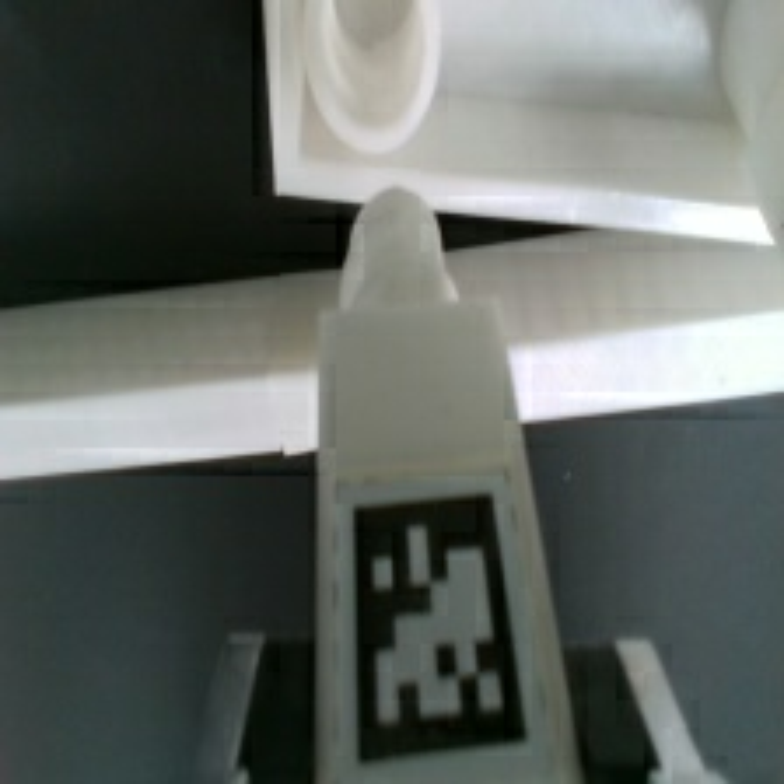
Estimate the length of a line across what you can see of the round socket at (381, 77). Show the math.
Real size ≈ 3.2 cm
Edge pixels: (306, 77), (435, 77)
Size in pixels = 435 - 306 = 129 px
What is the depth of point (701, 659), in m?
0.305
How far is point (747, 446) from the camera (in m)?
0.236
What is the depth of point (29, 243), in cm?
19.7
